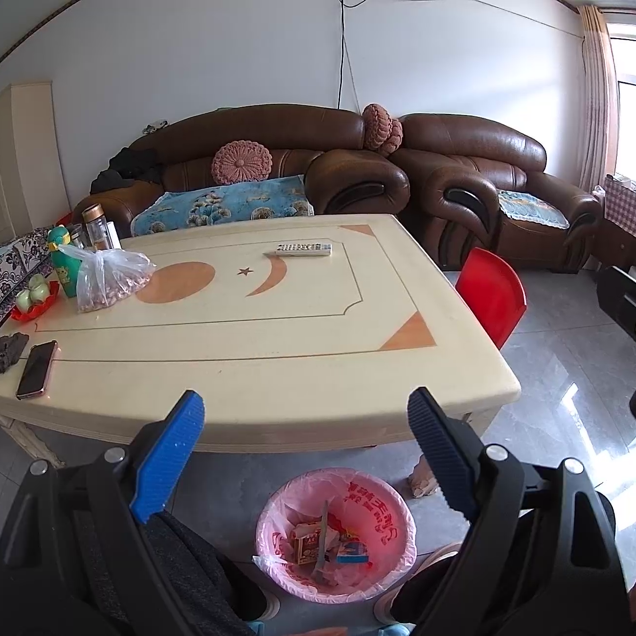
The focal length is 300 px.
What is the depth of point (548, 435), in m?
0.725
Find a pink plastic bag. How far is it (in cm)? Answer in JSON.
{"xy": [337, 533], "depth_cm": 54.5}
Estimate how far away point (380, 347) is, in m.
0.475
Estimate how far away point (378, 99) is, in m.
1.729
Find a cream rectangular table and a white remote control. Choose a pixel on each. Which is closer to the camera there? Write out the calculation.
Cream rectangular table: pixel (259, 342), depth ≈ 49.6 cm
White remote control: pixel (303, 249), depth ≈ 74.1 cm
Comparison: 49.6 < 74.1
Closer to the camera: cream rectangular table
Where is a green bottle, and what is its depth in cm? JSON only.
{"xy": [63, 259], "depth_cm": 59.0}
